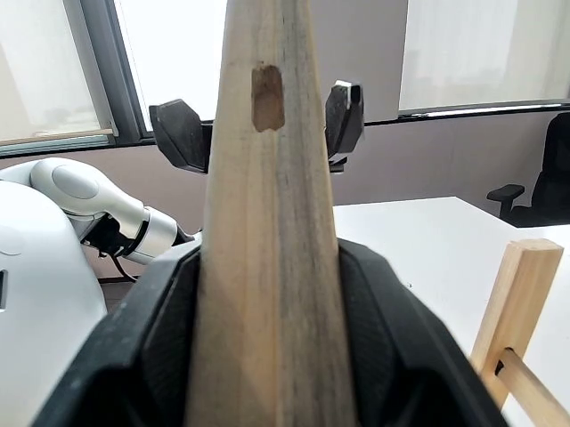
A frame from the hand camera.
1. Quick one: depth of the surface at column 281, row 220?
3.2 inches
2. The surface at column 300, row 101 is how far from the camera?
3.8 inches
3. I need to know: is the surface at column 251, row 229 over 6 inches from the camera?
No
4. Please determine how far apart the surface at column 281, row 220 and the surface at column 300, row 101 are.
1.8 inches
5. quick check: the surface at column 297, row 166 or the surface at column 200, row 391 closer to cam?
The surface at column 200, row 391
6. Distance from the surface at column 236, row 396 to the surface at column 251, row 229?
1.7 inches
